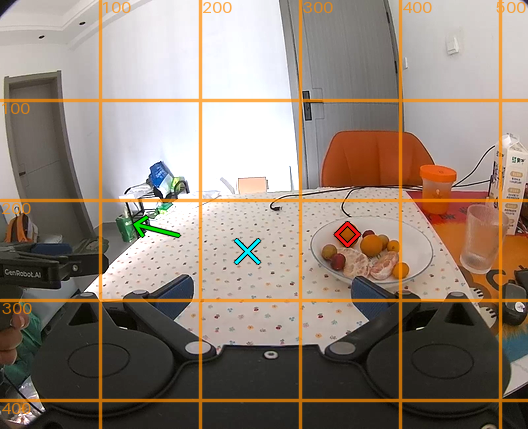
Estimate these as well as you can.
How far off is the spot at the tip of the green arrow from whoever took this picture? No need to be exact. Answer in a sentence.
From the lens, the spot at the tip of the green arrow is about 212 cm away.
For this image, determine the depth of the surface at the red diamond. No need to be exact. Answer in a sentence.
The surface at the red diamond appears at a camera distance of 42 cm.
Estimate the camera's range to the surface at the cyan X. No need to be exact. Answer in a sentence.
The depth of the surface at the cyan X is 47 cm.
